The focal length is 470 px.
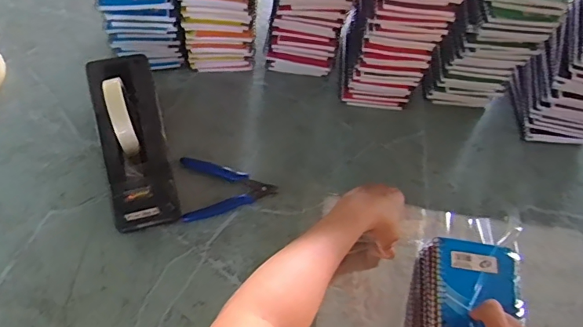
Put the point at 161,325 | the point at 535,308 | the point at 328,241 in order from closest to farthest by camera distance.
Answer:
1. the point at 328,241
2. the point at 161,325
3. the point at 535,308

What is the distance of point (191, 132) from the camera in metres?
0.647

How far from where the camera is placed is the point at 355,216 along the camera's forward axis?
0.480 m

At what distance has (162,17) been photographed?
62.2 centimetres

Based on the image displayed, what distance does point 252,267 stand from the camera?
1.856 feet

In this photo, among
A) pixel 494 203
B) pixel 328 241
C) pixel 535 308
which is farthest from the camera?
pixel 494 203

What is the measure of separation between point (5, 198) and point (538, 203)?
0.696m

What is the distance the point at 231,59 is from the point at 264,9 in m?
0.086

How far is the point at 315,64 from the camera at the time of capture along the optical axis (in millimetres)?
689

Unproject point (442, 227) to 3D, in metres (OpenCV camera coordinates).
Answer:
(0.191, 0.082, 0.606)

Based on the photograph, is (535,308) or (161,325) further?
(535,308)

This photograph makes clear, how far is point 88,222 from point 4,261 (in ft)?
0.331

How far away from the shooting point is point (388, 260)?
591 mm

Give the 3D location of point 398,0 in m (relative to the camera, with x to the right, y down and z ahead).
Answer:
(0.121, -0.185, 0.542)

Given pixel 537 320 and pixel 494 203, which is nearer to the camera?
pixel 537 320

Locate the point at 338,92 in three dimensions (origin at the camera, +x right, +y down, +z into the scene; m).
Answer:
(0.069, -0.105, 0.701)

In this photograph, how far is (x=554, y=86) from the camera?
2.058 feet

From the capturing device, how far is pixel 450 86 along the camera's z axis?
0.673 metres

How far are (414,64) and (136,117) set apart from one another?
0.362m

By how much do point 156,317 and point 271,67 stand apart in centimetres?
38.8

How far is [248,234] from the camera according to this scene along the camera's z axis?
0.581m

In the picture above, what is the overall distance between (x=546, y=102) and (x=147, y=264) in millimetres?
560

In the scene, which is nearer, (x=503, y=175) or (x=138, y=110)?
(x=138, y=110)
